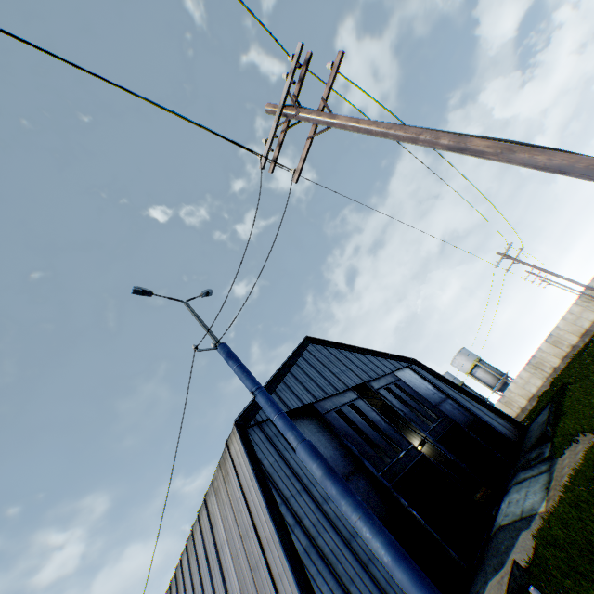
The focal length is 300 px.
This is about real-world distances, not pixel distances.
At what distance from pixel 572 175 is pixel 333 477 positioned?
4669 millimetres

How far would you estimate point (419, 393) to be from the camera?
2558 centimetres

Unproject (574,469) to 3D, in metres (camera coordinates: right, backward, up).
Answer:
(11.41, -12.19, -7.06)

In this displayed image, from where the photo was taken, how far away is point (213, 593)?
14.5m

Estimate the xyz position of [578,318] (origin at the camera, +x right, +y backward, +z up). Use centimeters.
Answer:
(3711, -3912, -287)

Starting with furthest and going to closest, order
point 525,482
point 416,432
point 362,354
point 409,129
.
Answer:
point 416,432
point 362,354
point 525,482
point 409,129

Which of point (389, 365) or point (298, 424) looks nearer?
point (298, 424)

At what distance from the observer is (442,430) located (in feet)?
71.8

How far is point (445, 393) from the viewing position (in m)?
27.7

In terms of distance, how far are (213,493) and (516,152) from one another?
62.1 feet

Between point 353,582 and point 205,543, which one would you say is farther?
point 205,543

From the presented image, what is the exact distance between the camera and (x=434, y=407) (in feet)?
80.2

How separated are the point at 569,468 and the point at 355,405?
11.0m

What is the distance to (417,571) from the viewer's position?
349 centimetres

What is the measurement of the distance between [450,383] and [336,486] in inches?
1208

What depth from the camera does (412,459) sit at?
701 inches

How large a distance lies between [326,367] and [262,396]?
766 inches

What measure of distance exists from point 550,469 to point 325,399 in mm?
12814

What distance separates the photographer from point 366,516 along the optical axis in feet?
12.8

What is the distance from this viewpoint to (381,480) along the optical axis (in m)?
15.6

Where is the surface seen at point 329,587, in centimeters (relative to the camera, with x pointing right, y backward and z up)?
(113, -1047, -1026)

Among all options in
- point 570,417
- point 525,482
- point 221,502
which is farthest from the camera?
point 570,417

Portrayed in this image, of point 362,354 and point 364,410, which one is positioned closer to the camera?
point 364,410
